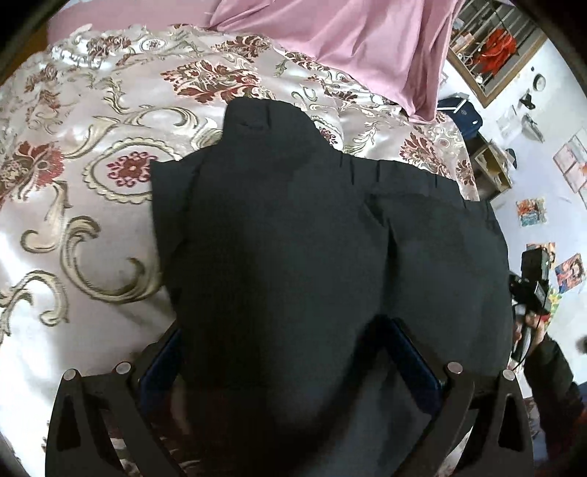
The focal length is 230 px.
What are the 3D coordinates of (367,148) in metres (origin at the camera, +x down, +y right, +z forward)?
(-0.198, 0.141, 0.364)

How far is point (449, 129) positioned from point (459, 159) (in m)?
0.185

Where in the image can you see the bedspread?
(92, 147)

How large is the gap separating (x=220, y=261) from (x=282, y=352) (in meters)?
0.049

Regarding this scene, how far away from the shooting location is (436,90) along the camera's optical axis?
0.652 meters

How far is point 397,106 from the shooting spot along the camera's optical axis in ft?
2.371

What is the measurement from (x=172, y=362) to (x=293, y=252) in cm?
7.6

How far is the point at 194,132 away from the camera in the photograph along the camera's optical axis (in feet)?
0.543

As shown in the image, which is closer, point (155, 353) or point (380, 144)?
point (155, 353)

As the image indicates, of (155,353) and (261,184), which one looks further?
(261,184)

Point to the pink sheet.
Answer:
(330, 37)

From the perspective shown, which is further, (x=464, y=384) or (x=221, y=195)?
(x=221, y=195)

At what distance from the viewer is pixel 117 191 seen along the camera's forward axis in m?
0.109

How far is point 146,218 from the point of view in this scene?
111mm

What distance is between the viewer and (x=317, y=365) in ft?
0.306

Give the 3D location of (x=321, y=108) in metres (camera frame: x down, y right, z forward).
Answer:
(-0.248, 0.053, 0.322)

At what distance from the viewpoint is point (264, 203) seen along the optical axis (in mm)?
114

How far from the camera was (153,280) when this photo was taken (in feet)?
0.321

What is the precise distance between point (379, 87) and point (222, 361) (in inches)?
44.15
